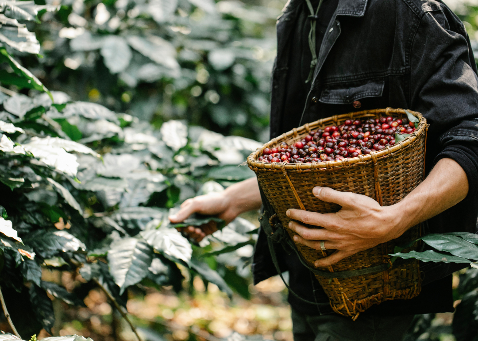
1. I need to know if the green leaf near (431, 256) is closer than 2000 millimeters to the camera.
yes
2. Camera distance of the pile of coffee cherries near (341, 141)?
about 849 millimeters
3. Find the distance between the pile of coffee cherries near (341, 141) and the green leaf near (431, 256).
about 233 millimeters
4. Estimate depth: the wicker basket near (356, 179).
about 778 millimeters
